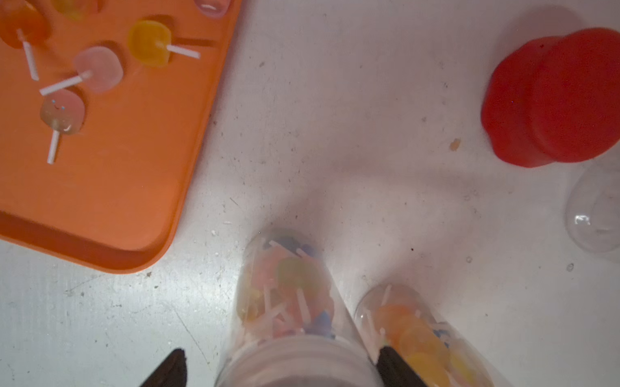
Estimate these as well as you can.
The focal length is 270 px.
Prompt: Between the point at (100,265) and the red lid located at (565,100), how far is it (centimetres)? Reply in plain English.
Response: The distance from the red lid located at (565,100) to the point at (100,265) is 29 cm.

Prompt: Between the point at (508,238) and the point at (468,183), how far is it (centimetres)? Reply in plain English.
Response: The distance from the point at (468,183) to the point at (508,238) is 5 cm.

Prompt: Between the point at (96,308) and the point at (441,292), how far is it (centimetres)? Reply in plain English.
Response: The distance from the point at (441,292) to the point at (96,308) is 25 cm.

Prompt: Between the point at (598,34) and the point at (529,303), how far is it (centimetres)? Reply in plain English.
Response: The distance from the point at (529,303) to the point at (598,34) is 17 cm.

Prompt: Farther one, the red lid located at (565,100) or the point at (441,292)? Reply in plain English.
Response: When the red lid located at (565,100) and the point at (441,292) are compared by camera distance, the farther is the point at (441,292).

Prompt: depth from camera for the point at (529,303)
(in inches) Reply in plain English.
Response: The point at (529,303) is at a depth of 9 in.

